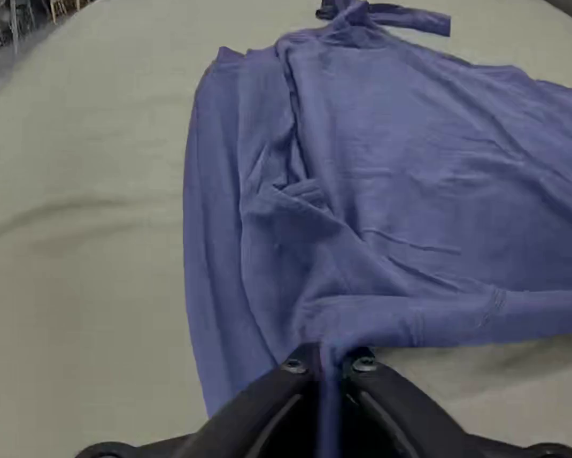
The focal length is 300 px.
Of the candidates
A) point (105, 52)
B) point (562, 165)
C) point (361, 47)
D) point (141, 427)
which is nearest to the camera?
point (141, 427)

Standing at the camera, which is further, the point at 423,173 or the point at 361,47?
the point at 361,47

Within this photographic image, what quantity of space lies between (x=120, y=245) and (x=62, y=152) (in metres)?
0.178

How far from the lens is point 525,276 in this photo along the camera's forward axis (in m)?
0.162

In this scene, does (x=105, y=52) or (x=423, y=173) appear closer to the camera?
(x=423, y=173)

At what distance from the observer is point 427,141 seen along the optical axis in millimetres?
229

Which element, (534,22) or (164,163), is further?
(534,22)

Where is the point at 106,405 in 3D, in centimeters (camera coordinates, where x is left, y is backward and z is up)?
(11.9, -15.6, -11.4)

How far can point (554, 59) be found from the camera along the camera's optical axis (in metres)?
0.367

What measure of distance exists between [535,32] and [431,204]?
0.708m

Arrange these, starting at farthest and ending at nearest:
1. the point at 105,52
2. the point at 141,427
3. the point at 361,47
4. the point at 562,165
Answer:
the point at 105,52 → the point at 361,47 → the point at 562,165 → the point at 141,427

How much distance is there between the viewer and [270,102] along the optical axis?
0.914 feet

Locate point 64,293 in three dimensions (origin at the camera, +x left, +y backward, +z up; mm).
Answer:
(171, -194, -51)

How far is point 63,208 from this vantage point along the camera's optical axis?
236mm

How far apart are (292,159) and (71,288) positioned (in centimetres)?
20.3

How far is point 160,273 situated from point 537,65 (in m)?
0.612

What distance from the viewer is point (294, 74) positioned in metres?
0.303

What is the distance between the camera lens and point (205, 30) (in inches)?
16.97

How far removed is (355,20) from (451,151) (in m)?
0.291

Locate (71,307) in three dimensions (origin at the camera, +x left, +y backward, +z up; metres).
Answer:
(0.160, -0.188, -0.060)

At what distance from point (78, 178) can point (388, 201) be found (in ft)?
0.925

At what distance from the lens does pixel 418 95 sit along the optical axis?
266 mm

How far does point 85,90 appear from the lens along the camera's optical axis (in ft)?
1.188
